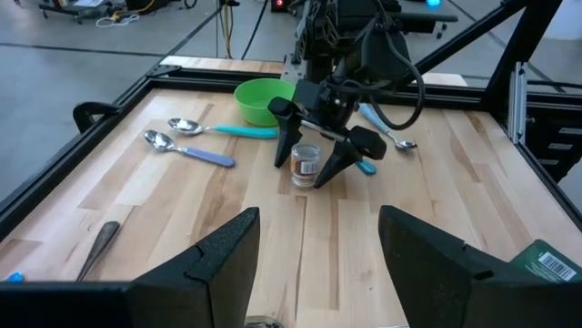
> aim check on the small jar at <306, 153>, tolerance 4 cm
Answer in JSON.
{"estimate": false}
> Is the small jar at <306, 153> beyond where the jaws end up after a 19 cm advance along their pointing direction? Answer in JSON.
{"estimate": true}
